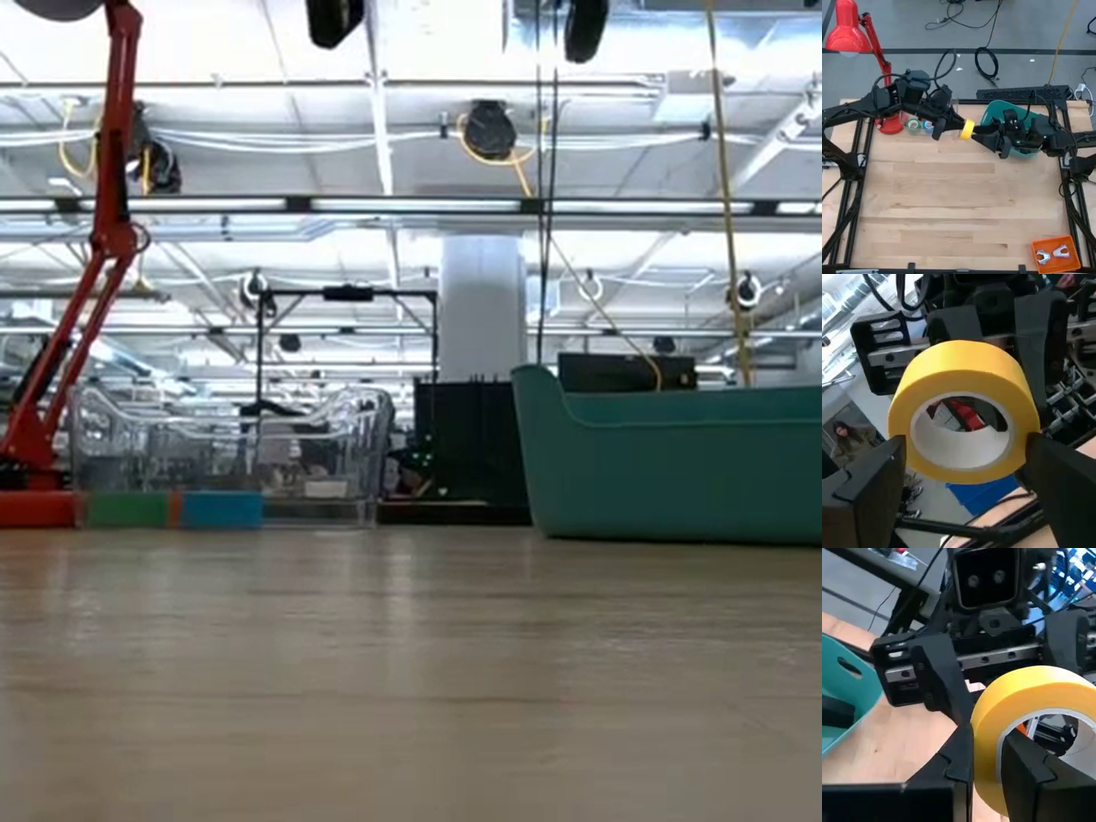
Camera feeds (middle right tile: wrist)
[request] by how far is the roll at (962, 388) above or below the gripper axis in the wrist cam image
Answer in mm. Count down as positive.
[reply] -24
[request] Sideways move to line up with the roll at (962, 388), please. Answer in mm. Positive means right.
[reply] -2
[request] Looking at this photo, what's the depth of the roll at (962, 388), in mm?
[reply] 97
